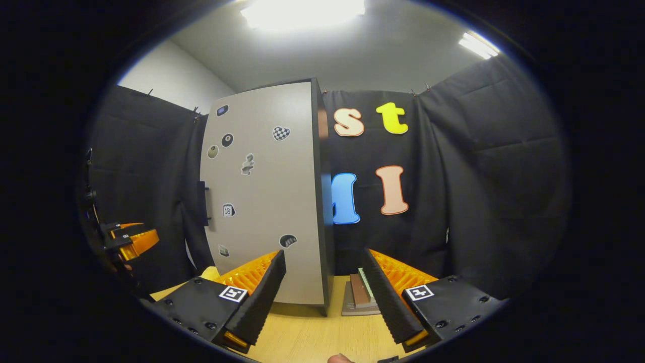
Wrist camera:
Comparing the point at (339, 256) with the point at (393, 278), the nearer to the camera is the point at (393, 278).
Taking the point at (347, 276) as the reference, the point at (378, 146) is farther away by 18.3 cm.
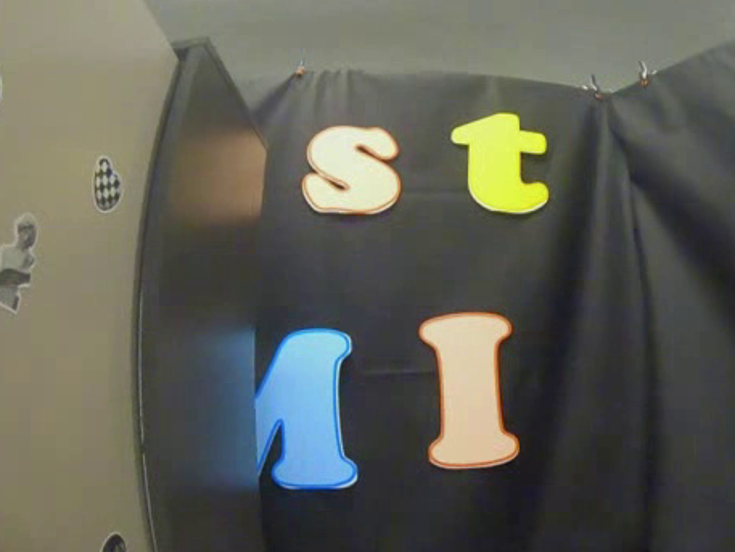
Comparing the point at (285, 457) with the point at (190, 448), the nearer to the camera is the point at (190, 448).
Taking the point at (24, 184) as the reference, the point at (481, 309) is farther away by 63.1 cm.
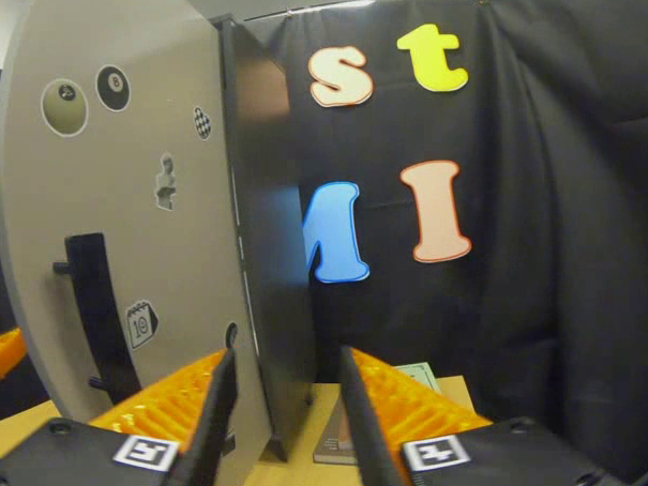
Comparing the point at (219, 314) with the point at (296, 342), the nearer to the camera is the point at (219, 314).
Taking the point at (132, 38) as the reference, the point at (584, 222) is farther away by 39.1 cm.
